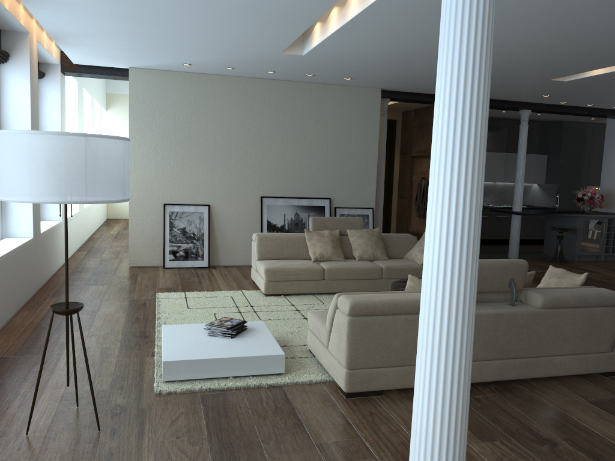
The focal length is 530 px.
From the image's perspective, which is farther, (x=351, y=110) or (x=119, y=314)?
(x=351, y=110)

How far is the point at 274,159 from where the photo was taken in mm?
8596

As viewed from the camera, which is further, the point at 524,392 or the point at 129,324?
the point at 129,324

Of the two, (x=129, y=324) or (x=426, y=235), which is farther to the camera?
(x=129, y=324)

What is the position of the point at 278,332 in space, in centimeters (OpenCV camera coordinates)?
(-27, 98, 510)

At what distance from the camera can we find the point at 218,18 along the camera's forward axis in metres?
5.13

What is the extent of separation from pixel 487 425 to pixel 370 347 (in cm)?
89

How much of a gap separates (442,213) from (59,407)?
9.69 feet

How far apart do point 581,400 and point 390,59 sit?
4.48 meters

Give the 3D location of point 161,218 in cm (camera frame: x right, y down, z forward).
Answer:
(-226, -19, 823)

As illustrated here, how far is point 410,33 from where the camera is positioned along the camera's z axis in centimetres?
538

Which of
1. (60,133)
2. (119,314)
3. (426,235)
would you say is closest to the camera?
(426,235)

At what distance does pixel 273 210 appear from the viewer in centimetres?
863

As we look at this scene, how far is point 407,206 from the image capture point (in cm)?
1194

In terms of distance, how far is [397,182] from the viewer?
40.6 ft

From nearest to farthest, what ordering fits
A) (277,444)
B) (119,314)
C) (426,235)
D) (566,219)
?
(426,235) < (277,444) < (119,314) < (566,219)

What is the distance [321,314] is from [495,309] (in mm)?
1384

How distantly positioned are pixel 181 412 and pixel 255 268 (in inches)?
148

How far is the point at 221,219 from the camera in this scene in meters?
8.48

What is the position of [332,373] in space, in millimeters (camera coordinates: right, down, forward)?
(185, 1058, 3951)

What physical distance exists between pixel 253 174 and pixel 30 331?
4.39 m

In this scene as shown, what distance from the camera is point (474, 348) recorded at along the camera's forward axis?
12.9ft

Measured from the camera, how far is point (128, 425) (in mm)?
3233
